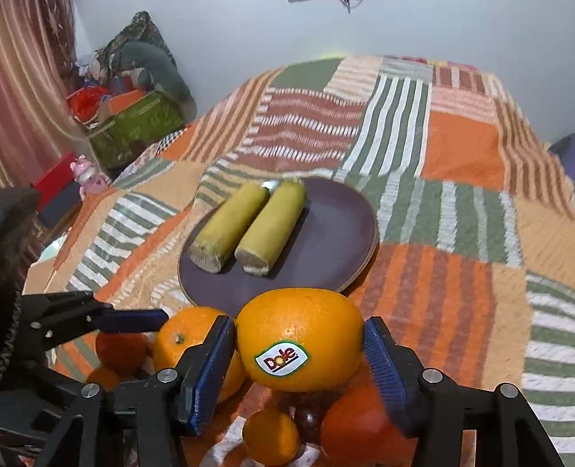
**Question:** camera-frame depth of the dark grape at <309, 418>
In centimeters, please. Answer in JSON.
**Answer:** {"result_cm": 12.8}

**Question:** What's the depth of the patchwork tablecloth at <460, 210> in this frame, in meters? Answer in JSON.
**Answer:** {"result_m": 0.234}

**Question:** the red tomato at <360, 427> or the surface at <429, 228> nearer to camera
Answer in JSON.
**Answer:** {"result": "red tomato at <360, 427>"}

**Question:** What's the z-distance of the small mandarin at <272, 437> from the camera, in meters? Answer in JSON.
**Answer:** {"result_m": 0.115}

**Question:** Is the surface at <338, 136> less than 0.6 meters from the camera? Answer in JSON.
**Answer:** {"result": true}

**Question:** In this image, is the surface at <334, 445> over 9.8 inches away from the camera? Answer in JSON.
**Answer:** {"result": false}

